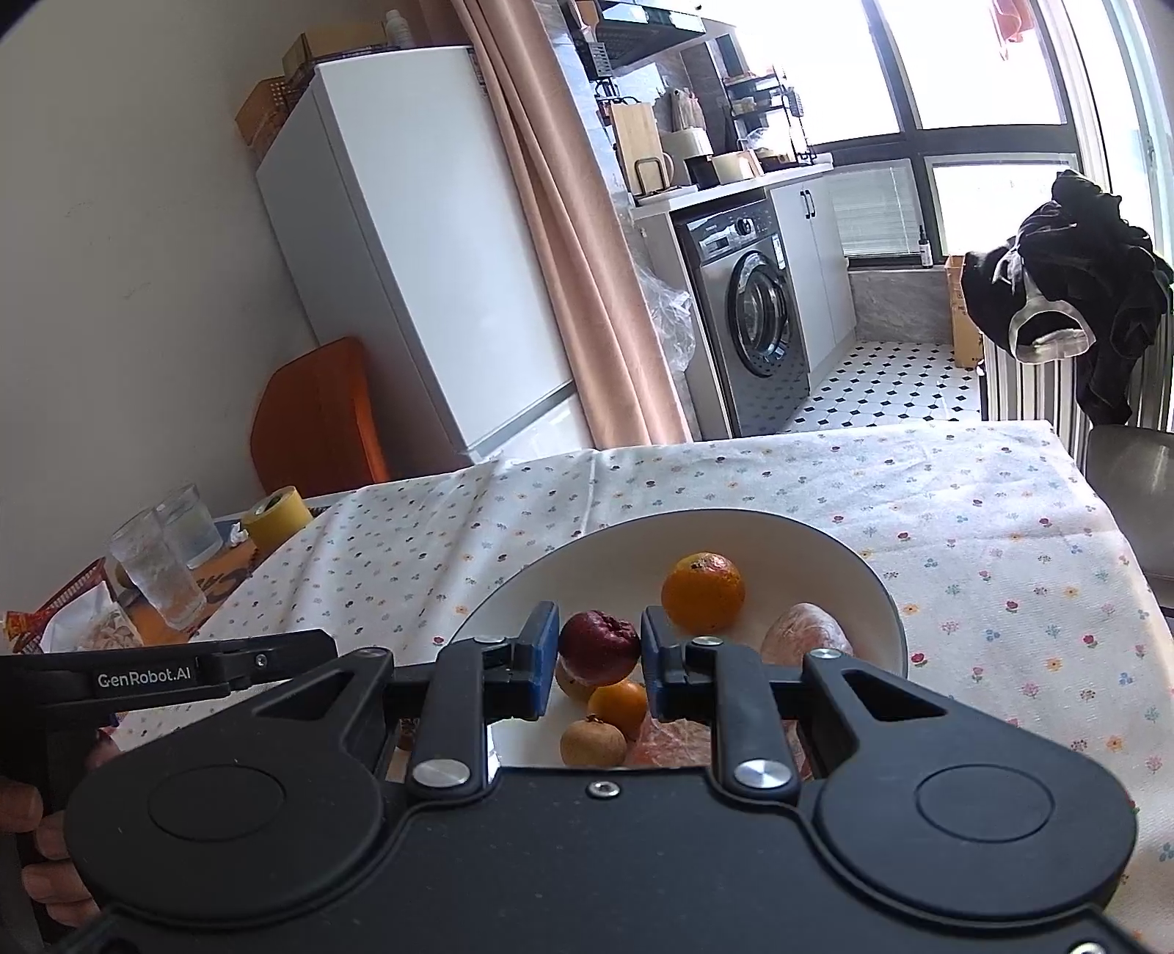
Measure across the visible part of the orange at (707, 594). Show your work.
Actual size ≈ 3.8 cm
Opposite edges: (672, 568), (736, 616)
Size in pixels = √((736 - 672)² + (616 - 568)²) = 80 px
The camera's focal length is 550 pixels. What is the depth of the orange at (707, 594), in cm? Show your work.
Depth = focal length × actual size / size in pixels = 550 × 3.8 / 80 = 26.1 cm
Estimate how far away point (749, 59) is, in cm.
204.7
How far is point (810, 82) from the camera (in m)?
1.955
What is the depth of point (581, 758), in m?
0.195
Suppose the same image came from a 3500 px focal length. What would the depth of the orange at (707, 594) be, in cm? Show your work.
Depth = focal length × actual size / size in pixels = 3500 × 3.8 / 80 = 166.2 cm
